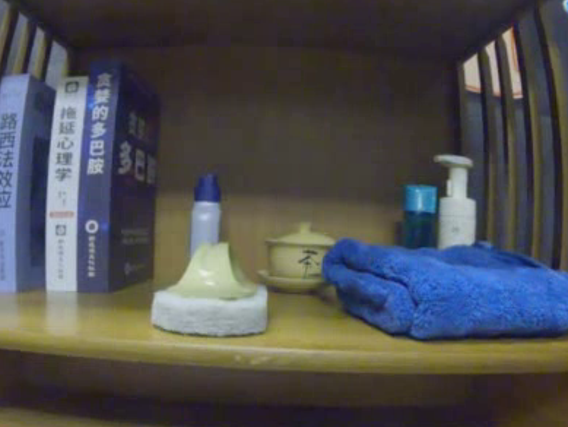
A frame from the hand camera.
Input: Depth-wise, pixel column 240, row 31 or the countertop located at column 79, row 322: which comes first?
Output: countertop located at column 79, row 322
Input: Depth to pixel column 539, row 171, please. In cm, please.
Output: 41.4
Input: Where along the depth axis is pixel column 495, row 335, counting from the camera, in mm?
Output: 289
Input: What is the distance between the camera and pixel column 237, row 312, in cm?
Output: 27.1
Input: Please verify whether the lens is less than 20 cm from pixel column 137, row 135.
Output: No
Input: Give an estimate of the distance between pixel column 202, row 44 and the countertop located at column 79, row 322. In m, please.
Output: 0.483
